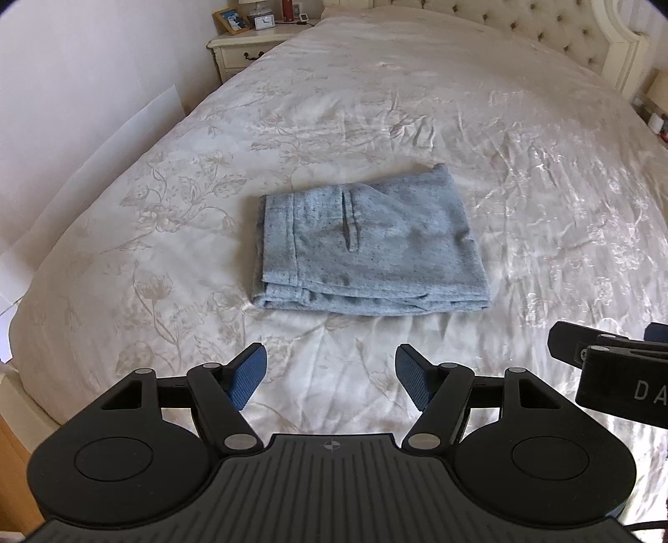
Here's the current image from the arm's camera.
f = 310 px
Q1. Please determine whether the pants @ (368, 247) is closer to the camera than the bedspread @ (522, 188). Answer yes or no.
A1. Yes.

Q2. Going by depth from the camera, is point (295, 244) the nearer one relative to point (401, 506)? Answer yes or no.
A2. No.

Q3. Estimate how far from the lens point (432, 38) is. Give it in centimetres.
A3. It's 86.9 cm away.

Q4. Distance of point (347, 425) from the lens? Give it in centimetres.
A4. Roughly 28.1 cm from the viewpoint.

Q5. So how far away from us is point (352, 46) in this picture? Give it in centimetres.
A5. Somewhere near 83.1 cm.

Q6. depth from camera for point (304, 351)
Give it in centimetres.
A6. Approximately 32.3 cm.

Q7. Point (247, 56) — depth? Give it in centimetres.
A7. Depth: 125.4 cm.

